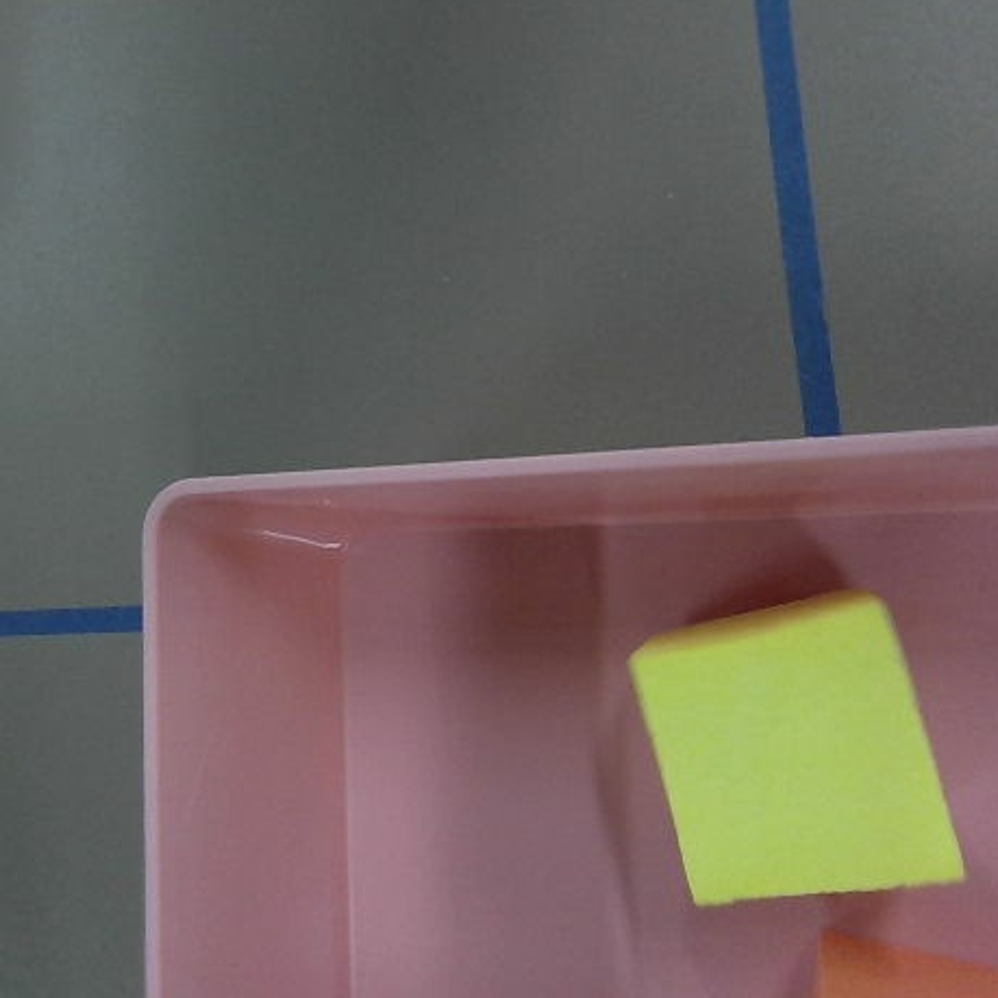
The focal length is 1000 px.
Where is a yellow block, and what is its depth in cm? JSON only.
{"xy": [792, 746], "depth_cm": 24.0}
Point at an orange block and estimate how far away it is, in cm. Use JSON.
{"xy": [855, 959], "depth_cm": 27.1}
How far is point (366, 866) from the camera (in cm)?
34.2
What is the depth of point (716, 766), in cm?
24.6
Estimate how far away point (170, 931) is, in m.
0.260
